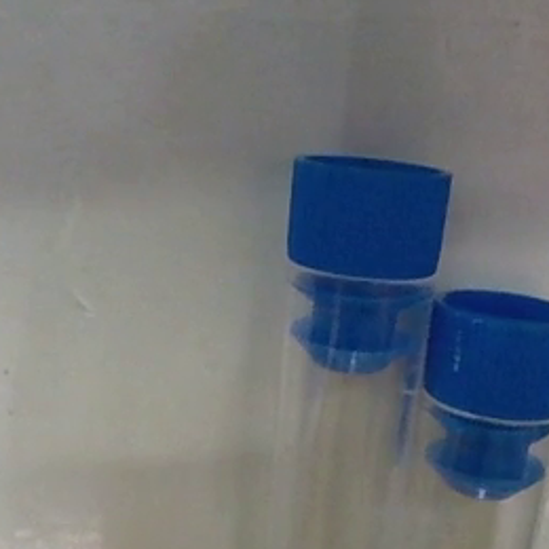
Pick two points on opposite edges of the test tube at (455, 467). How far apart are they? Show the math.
Actual size ~ 1.7 cm
Edges: (407, 458), (544, 484)
Size in pixels = sqrt((544 - 407)**2 + (484 - 458)**2) = 139 px
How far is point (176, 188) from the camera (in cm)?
8.9
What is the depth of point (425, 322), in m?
0.09
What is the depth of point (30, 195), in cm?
8.8
